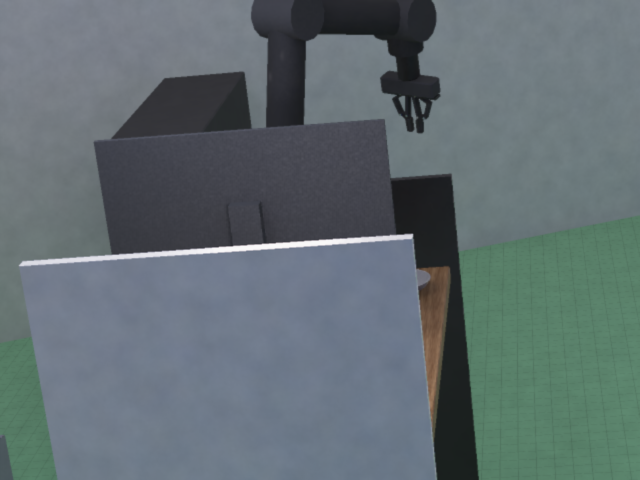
Query: Depth of pixel (x=131, y=358) from the viewer? A rough figure will do.
Result: 2.4 meters.
Query: Out of pixel (x=5, y=52) and pixel (x=418, y=276), which one is the farther away?
Result: Pixel (x=5, y=52).
Query: For pixel (x=351, y=273) and pixel (x=376, y=141), which is farther from the camera?
Result: Pixel (x=376, y=141).
Query: How far back from the lens is pixel (x=396, y=153)? A rough figure will do.
Result: 5.6 meters.
Query: Need depth of pixel (x=401, y=288) from the camera. A rough figure will do.
Result: 2.3 meters.
